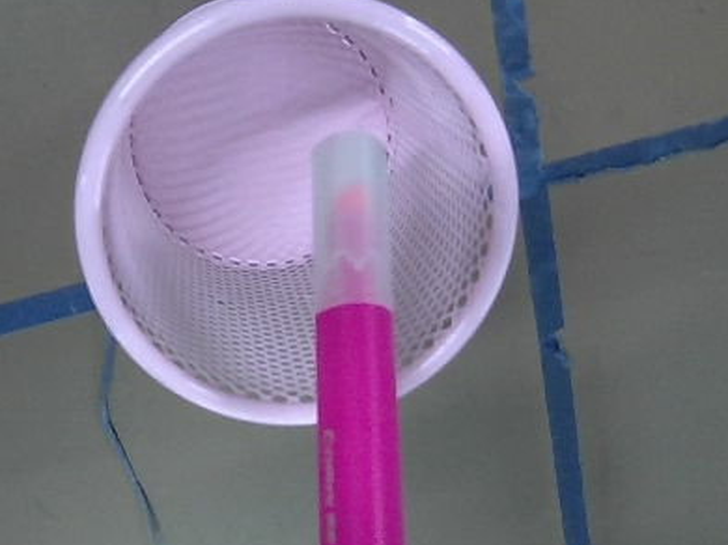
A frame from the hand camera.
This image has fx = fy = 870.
[request] For the spot at pixel <667, 370> and the spot at pixel <428, 269>, how much farther from the camera is the first? Answer in millimetres. Number only.
[reply] 112
